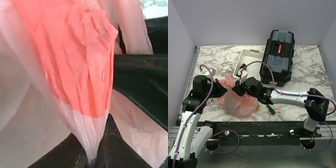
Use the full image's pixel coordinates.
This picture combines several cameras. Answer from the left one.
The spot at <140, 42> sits 0.16 metres from the camera.
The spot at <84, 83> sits 0.11 metres from the camera.
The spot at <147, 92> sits 0.17 metres from the camera.
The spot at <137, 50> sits 0.16 metres from the camera.
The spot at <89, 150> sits 0.10 metres from the camera.
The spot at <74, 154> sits 0.10 metres from the camera.
